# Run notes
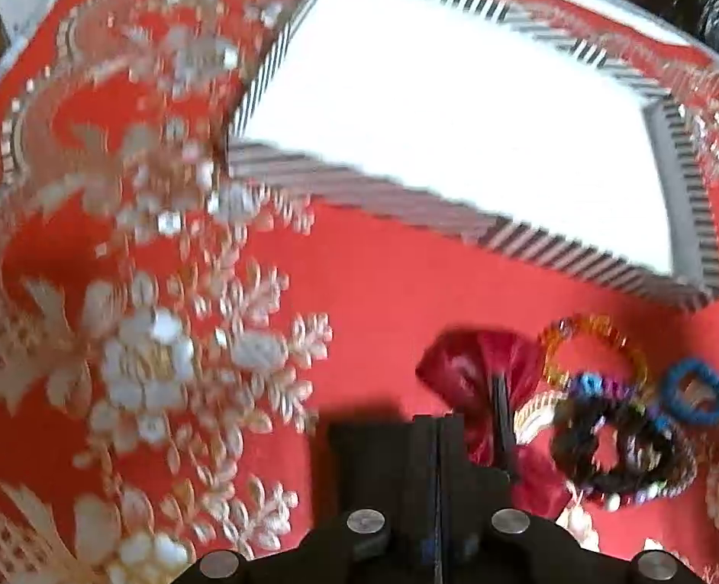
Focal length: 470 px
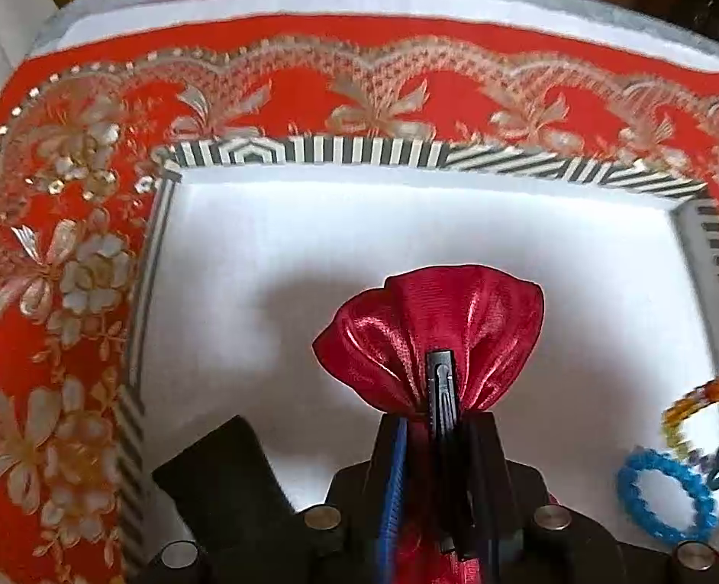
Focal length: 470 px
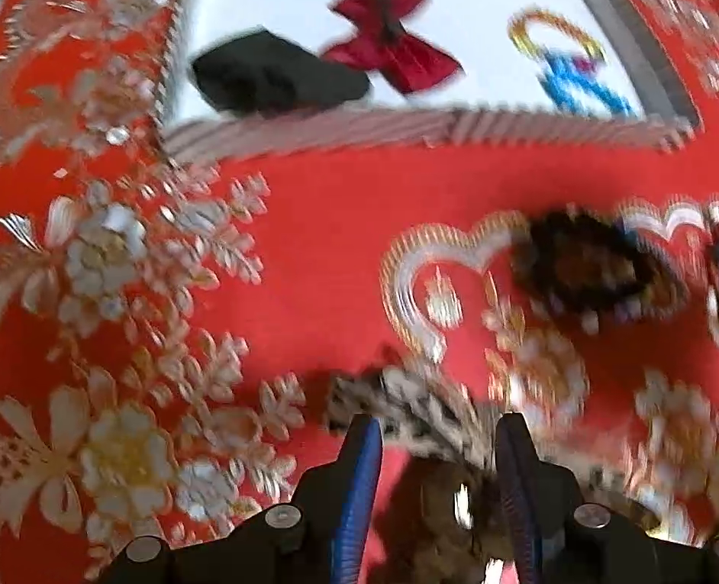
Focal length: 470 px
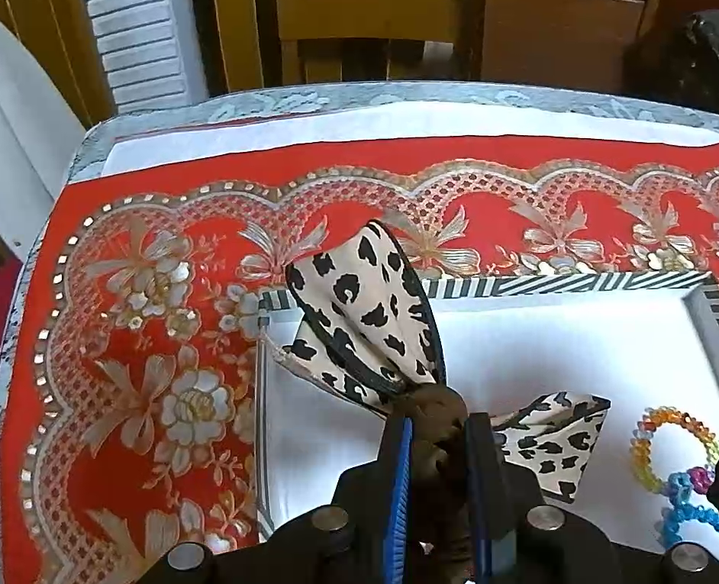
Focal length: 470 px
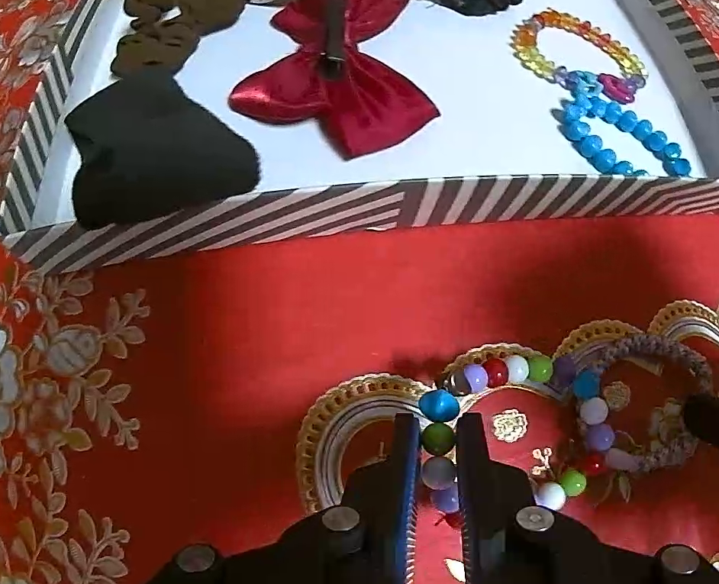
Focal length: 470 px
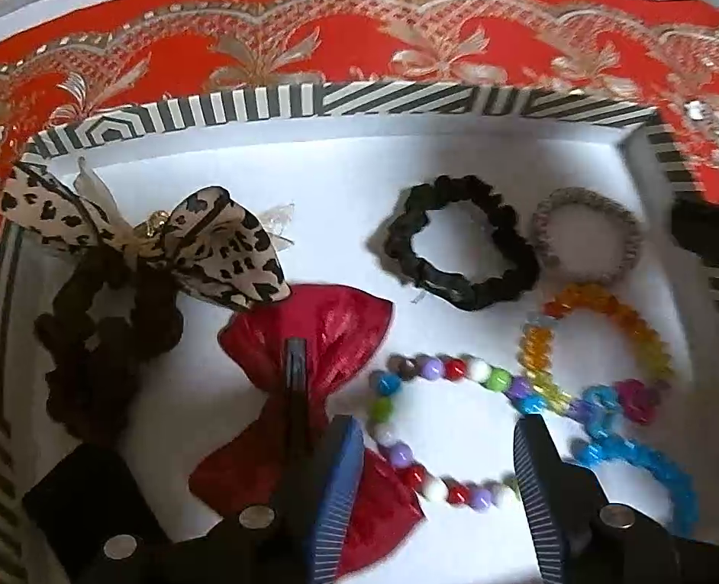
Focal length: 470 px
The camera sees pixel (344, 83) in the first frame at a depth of 294 millimetres.
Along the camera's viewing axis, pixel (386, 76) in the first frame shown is 305 millimetres out.
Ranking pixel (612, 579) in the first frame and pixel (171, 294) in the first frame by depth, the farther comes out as pixel (171, 294) in the first frame.
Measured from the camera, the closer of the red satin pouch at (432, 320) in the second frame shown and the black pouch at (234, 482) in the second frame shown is the red satin pouch.
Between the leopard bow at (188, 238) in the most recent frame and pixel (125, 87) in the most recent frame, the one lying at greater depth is pixel (125, 87) in the most recent frame.
